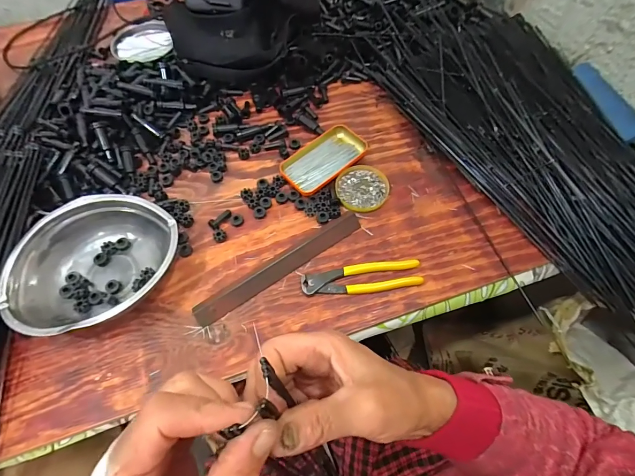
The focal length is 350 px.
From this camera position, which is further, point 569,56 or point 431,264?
point 569,56

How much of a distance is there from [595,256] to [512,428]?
13.82 inches

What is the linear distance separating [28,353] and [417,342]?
3.459 ft

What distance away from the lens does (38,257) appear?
47.3 cm

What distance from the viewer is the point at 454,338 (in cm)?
111.1

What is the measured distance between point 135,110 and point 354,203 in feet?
1.393

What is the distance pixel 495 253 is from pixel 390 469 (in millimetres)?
337

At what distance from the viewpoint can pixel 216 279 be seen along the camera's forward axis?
49.5 centimetres

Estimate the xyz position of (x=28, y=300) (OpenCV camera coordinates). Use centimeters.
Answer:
(-38.2, 8.3, 45.7)

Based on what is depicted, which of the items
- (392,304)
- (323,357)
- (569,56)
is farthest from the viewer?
(569,56)

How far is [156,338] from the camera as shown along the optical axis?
458 mm

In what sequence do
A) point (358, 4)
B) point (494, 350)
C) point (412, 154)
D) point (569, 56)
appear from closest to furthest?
point (412, 154), point (569, 56), point (358, 4), point (494, 350)

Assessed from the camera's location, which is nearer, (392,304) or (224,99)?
(392,304)

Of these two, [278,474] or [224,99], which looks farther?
[224,99]

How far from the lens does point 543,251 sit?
0.511m

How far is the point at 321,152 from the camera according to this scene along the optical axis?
604 millimetres

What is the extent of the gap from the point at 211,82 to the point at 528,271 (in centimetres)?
64.1

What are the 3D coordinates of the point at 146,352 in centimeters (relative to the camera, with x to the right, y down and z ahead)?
(-22.2, 14.9, 45.0)

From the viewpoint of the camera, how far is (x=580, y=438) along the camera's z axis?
0.293 metres

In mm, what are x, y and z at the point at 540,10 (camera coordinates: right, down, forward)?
(444, -452, 689)

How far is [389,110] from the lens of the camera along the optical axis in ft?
2.128

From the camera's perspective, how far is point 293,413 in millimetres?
196

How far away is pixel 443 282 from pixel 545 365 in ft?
1.819
